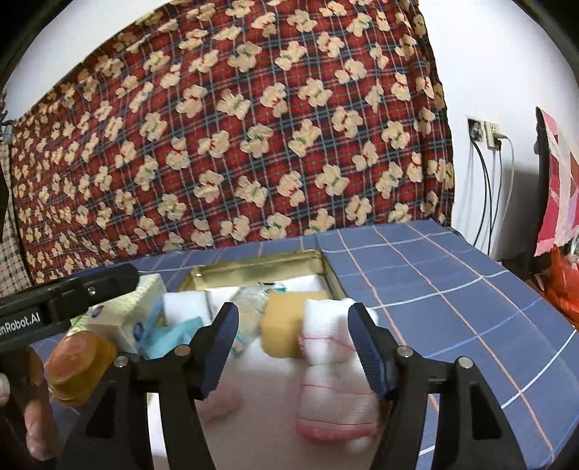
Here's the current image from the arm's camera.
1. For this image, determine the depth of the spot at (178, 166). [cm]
44 centimetres
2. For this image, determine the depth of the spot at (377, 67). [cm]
36 centimetres
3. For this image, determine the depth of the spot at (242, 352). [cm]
20 centimetres
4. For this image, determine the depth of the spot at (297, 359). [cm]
19 centimetres
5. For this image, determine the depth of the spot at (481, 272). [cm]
26 centimetres
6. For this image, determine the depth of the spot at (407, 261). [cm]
35 centimetres
